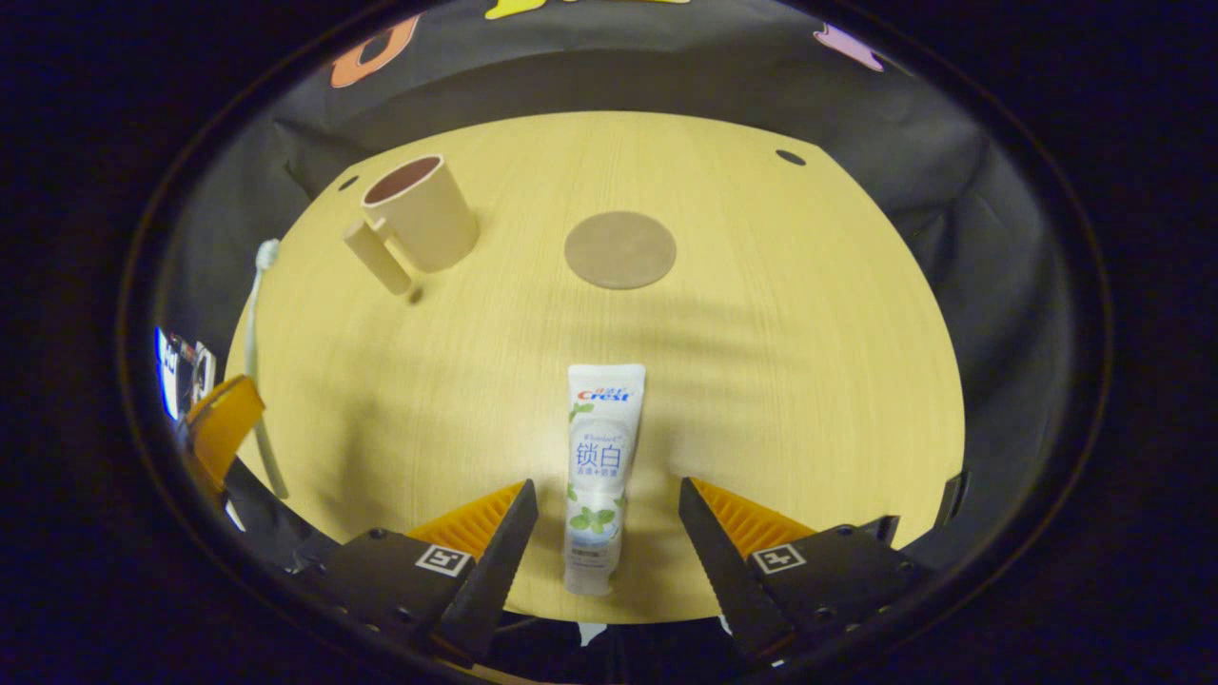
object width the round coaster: 95 millimeters.
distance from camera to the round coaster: 244 millimeters.
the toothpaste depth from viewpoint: 190 millimeters.
